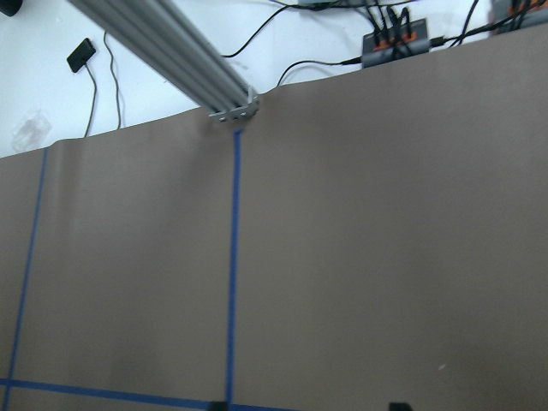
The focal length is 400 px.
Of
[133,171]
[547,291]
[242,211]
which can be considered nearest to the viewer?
[547,291]

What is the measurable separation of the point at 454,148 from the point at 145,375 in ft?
1.573

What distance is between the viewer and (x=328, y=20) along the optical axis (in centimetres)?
65.3

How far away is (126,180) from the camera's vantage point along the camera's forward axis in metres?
0.618

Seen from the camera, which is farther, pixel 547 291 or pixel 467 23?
pixel 467 23

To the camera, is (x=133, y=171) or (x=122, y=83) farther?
(x=122, y=83)

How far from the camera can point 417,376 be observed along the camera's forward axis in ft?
1.307

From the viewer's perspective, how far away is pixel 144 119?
77.2 cm

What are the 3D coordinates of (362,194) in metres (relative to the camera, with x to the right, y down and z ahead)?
(0.103, -0.011, 0.461)

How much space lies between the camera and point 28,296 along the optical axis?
651 millimetres

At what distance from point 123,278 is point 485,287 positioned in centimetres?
46.9

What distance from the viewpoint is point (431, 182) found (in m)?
0.433

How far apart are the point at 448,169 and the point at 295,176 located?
0.580 feet

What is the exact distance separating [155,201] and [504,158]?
1.486 ft

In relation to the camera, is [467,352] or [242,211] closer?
[467,352]

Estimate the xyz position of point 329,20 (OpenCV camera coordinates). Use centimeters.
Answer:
(9.1, -30.4, 65.2)

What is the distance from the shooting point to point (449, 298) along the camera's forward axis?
1.319ft

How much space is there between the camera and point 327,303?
0.451 m

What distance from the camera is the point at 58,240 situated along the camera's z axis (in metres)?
0.651

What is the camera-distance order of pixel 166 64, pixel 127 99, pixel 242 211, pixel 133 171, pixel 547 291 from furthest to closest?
pixel 127 99
pixel 133 171
pixel 242 211
pixel 166 64
pixel 547 291

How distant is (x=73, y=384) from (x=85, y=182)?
30.9 cm

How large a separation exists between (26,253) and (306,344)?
51.9 cm

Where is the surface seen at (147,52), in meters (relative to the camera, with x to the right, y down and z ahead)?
(-0.132, -0.158, 0.412)
